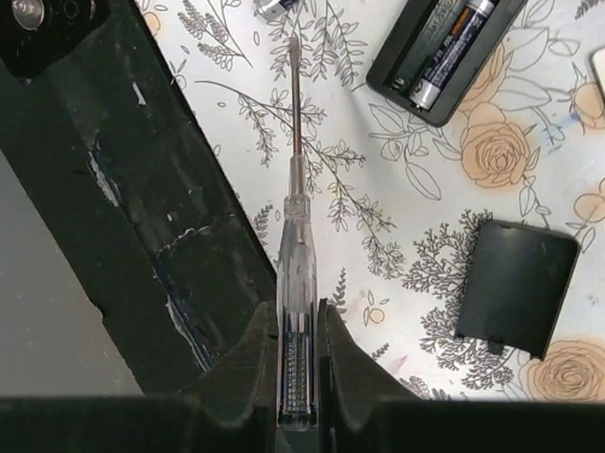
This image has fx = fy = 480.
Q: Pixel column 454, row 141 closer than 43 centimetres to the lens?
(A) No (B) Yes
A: (B) Yes
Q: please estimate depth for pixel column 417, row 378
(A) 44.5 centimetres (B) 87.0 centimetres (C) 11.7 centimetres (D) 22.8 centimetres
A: (D) 22.8 centimetres
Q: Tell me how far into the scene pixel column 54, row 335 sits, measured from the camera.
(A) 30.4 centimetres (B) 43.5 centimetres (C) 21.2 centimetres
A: (A) 30.4 centimetres
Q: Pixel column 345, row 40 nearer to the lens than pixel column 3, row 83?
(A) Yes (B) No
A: (A) Yes
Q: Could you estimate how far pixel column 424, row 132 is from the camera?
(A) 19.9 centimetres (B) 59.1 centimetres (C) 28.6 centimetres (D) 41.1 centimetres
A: (A) 19.9 centimetres
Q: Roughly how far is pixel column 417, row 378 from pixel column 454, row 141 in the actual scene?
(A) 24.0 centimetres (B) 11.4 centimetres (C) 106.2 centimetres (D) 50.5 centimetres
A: (B) 11.4 centimetres
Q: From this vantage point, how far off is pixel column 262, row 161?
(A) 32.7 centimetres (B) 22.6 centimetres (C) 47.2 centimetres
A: (B) 22.6 centimetres
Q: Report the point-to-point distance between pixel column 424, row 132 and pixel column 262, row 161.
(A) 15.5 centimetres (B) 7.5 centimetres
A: (B) 7.5 centimetres
